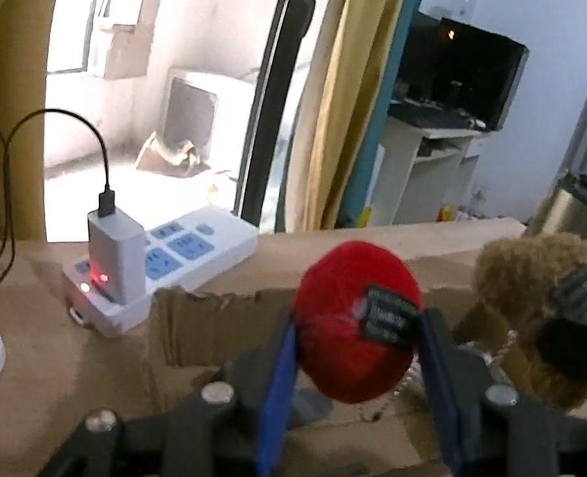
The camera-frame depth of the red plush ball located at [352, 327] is 0.106 m.
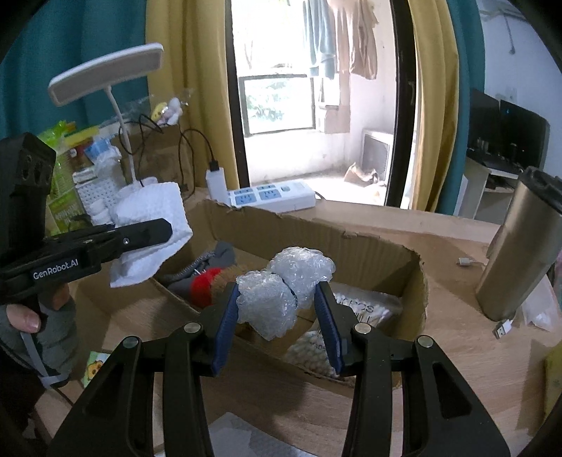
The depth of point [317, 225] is 0.207 m.
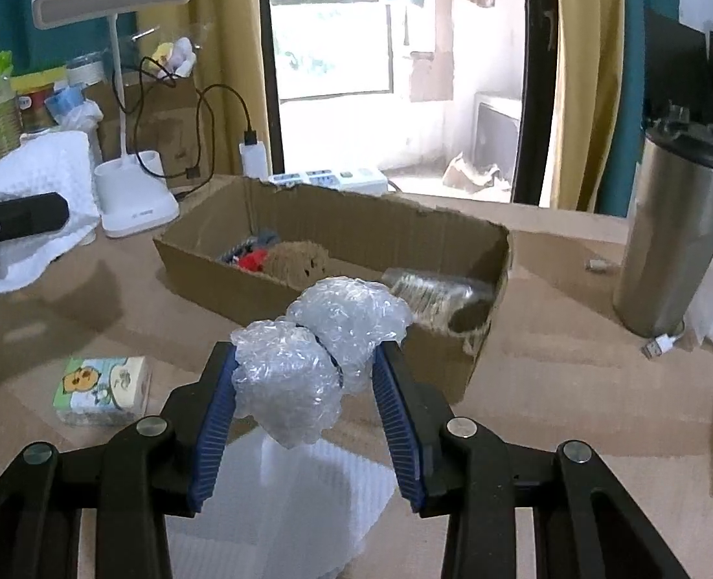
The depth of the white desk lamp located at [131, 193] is 0.434 m.
